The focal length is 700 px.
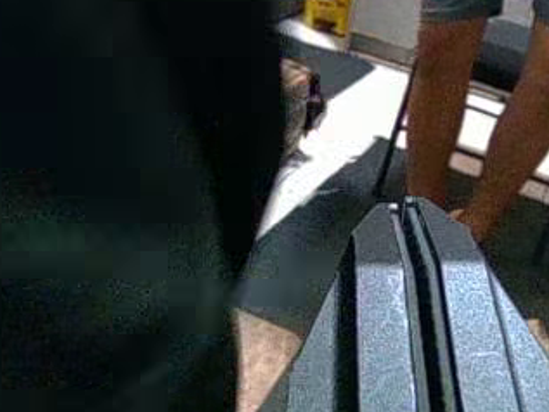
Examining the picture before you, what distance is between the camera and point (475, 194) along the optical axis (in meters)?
1.191

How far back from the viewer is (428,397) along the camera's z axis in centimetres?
7.3

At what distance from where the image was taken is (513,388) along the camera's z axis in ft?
0.239

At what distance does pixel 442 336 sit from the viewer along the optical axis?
77 millimetres

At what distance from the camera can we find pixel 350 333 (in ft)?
0.255

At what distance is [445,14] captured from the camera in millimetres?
1100

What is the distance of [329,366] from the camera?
75 mm

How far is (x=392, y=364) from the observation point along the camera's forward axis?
2.88 inches
